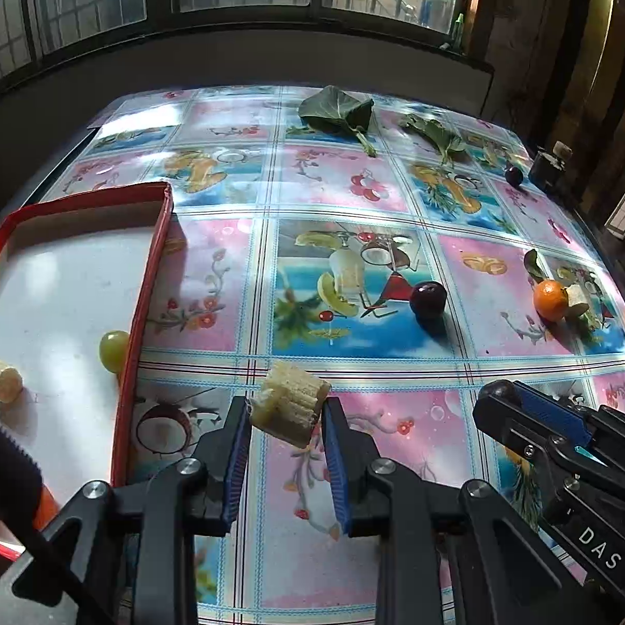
would the red-rimmed white tray at pixel (66,271) travel farther from the camera or closer to it on its way to the pale banana chunk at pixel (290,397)?

closer

Toward the orange at pixel (550,297), does the pale banana chunk need to move up or down in the image?

up

Is the width of the pale banana chunk shorter than 1.7 inches?

Yes

